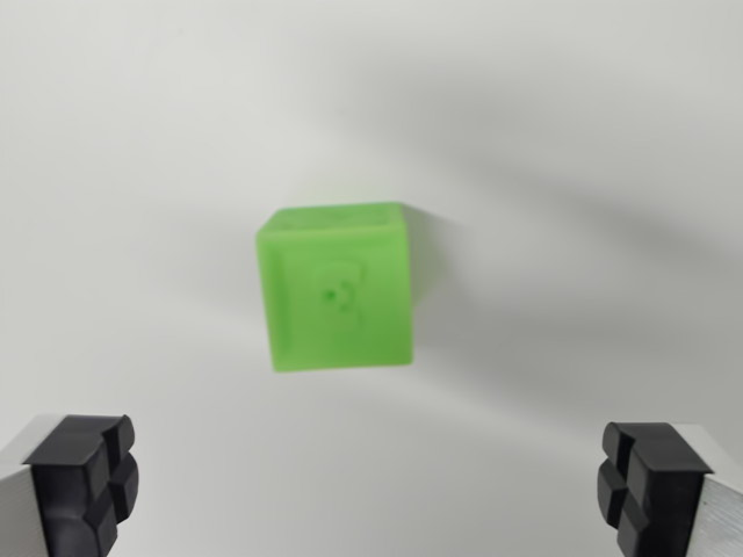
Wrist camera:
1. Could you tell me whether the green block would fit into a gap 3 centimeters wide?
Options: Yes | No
No
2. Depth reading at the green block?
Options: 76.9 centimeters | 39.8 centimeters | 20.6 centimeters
20.6 centimeters
